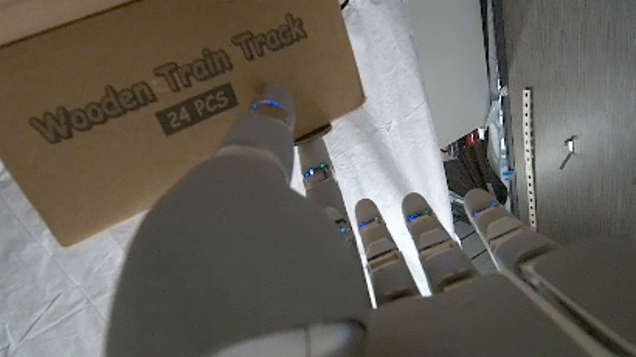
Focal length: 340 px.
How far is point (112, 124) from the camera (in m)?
0.128
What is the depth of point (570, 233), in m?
1.794
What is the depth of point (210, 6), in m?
0.130
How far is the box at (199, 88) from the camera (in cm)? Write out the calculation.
Actual size ≈ 14.0 cm
Endpoints: (1, 157), (348, 38)
Size in the image = √((348 - 1)² + (157 - 38)²) = 367 px
Distance = focal length · actual size / size in the image = 340 · 14.0 / 367 = 13.0 cm
